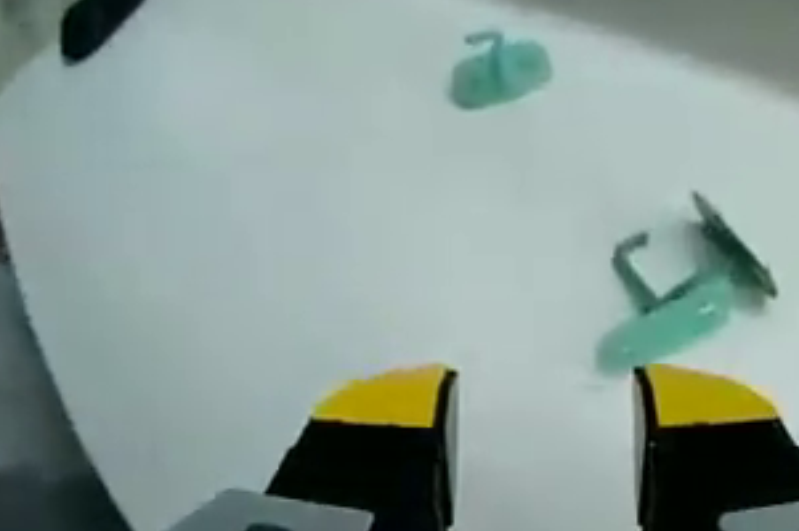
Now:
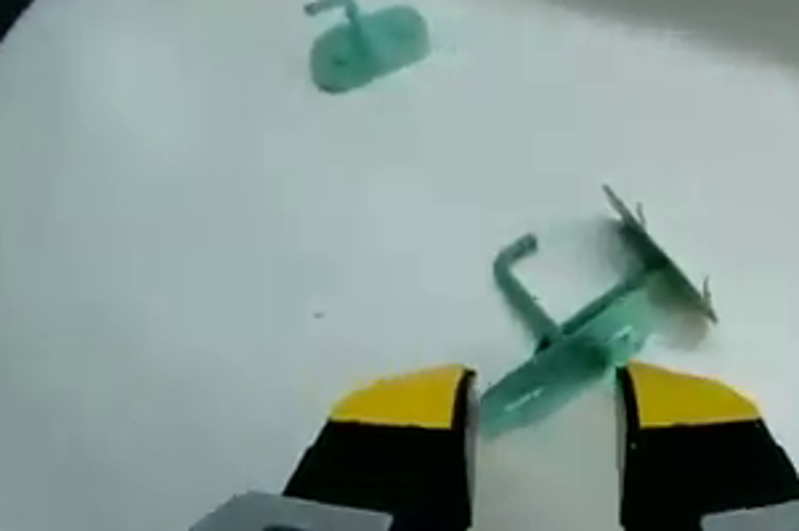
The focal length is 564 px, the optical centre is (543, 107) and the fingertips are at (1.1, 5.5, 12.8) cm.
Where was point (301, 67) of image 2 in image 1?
[437, 85]
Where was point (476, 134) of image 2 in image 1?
[594, 150]
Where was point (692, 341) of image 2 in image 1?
[758, 316]
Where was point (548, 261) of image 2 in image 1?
[654, 251]
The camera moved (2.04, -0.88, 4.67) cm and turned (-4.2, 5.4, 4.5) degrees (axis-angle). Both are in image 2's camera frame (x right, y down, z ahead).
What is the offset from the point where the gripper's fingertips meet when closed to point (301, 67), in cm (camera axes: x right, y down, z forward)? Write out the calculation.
Match in image 1: (437, 85)
Lens distortion: too large to triangulate
Estimated depth ≈ 20.5 cm
Right of the camera ≈ -9.4 cm
Down from the camera ≈ -1.5 cm
Offset = (right, down, depth) - fingertips = (-9.4, -1.5, 20.5) - (1.1, 5.5, 12.8) = (-10.5, -7.0, 7.7) cm
Between the fingers? no
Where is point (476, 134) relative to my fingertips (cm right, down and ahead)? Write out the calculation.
Match in image 1: (594, 150)
Lens distortion: small
Without the rotation = (594, 150) rotated by (4.2, -5.4, -4.5) degrees = (542, 106)
Parallax in x = 542 - 476 = 66 px
Pixels from centre = 542 - 543 = -1 px
Depth = (focal length · move right - pixels from centre · move ahead) / parallax = (564 · 2.04 - (-1) · 4.67) / 66 = (1150.56 - (-4.67)) / 66 = 1155.23 / 66 = 17.5 cm
Right of the camera = (x - centre x) · depth / focal length = (476 - 543) · 17.5 / 564 = -2.1 cm
Down from the camera = (y - centre y) · depth / focal length = (134 - 107) · 17.5 / 564 = 0.8 cm
Offset = (right, down, depth) - fingertips = (-2.1, 0.8, 17.5) - (1.1, 5.5, 12.8) = (-3.2, -4.7, 4.7) cm
Between the fingers? no
